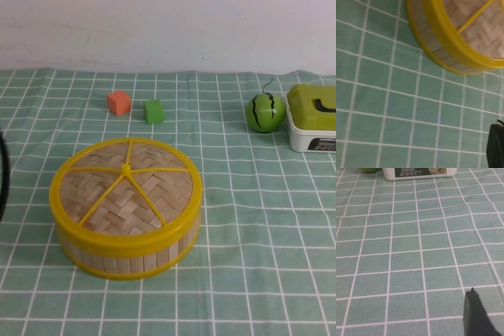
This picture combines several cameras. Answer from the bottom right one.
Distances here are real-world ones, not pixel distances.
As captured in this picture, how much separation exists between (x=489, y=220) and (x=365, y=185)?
1.076ft

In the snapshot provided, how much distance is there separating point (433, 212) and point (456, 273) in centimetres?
15.7

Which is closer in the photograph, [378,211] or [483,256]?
[483,256]

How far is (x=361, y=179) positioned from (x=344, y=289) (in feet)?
1.23

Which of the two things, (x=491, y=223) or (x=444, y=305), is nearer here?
(x=444, y=305)

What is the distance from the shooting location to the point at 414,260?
12.18 inches

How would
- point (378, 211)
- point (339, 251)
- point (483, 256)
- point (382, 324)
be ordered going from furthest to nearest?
1. point (378, 211)
2. point (339, 251)
3. point (483, 256)
4. point (382, 324)

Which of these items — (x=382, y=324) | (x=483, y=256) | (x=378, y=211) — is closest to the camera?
(x=382, y=324)

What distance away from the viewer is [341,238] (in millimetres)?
372

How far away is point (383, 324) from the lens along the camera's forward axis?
0.24 meters

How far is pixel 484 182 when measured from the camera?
46.6cm

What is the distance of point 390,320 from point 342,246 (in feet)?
0.57

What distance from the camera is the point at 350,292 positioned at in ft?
0.91

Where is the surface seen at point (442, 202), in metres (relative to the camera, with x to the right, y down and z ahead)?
(0.045, -0.099, 0.424)

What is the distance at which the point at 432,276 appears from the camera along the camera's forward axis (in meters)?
0.28

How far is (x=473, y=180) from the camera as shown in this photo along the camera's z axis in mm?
478

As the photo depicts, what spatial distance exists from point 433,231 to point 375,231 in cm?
10.3

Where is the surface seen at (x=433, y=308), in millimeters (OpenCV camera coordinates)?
(16, 66, 245)

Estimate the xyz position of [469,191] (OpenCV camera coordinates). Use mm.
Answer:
(102, -124, 443)

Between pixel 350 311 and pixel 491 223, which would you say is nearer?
pixel 350 311

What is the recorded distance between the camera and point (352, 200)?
0.48m

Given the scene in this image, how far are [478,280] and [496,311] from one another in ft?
0.15

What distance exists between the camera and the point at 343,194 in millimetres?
511
